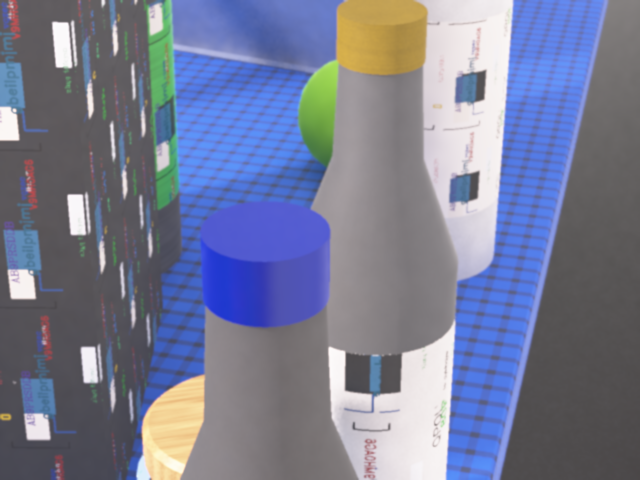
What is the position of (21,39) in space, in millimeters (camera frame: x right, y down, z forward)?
(-101, -68, 470)

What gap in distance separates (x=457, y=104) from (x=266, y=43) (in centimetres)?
34.0

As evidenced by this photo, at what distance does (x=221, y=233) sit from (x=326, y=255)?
25mm

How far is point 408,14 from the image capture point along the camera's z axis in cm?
45.5

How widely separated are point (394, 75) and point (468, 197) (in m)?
0.29

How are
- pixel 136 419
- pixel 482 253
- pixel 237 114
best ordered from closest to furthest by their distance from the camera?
pixel 136 419
pixel 482 253
pixel 237 114

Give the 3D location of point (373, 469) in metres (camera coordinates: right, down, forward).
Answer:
(0.020, 0.084, 0.510)

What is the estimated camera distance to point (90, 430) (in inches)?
21.52

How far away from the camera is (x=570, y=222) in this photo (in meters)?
2.43

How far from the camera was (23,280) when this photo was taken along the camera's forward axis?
51.5cm

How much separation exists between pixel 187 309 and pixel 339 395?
0.824ft

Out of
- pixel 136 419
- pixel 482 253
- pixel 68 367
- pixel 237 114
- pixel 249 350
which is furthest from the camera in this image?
pixel 237 114

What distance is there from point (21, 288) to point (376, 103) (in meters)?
0.15

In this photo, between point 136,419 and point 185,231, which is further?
point 185,231

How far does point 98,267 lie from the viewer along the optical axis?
0.53 m

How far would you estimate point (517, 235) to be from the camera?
81.3 cm

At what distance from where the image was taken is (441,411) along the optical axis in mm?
515

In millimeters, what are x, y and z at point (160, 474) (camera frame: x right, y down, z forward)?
(-50, 74, 438)

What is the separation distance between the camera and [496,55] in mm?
714

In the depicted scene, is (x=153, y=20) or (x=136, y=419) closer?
(x=136, y=419)

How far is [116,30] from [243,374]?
10.94 inches

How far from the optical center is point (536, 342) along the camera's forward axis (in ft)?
6.84
